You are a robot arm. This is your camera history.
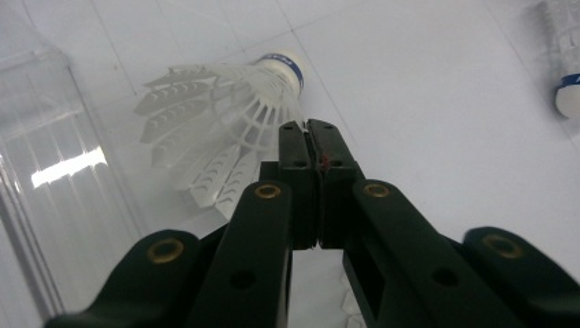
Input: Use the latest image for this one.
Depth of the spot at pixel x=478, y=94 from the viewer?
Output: 17.4 cm
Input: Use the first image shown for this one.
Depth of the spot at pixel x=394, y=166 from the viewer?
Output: 16.1 cm
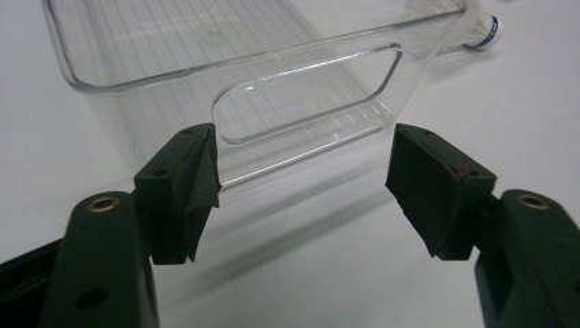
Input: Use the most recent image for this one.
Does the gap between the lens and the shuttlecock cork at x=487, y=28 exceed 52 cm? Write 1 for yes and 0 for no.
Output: 0
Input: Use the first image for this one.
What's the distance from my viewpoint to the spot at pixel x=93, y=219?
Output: 13.9 cm
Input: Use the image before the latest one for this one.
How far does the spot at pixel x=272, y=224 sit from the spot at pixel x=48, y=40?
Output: 16.5 cm
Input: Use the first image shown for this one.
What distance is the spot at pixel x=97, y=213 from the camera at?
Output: 14.0 cm
